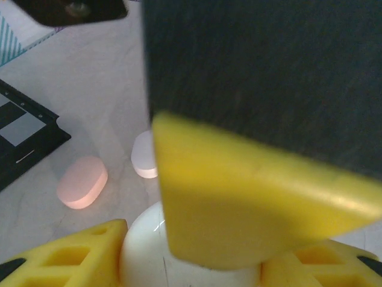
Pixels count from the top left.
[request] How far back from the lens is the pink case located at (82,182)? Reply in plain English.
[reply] 25.1 centimetres or so.
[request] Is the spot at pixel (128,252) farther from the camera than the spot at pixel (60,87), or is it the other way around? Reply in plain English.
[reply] That's the spot at pixel (60,87).
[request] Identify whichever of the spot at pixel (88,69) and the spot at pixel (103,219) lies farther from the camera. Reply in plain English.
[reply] It would be the spot at pixel (88,69).
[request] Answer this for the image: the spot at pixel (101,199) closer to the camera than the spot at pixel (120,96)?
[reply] Yes
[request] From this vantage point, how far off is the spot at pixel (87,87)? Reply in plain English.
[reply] About 39.4 centimetres from the camera.
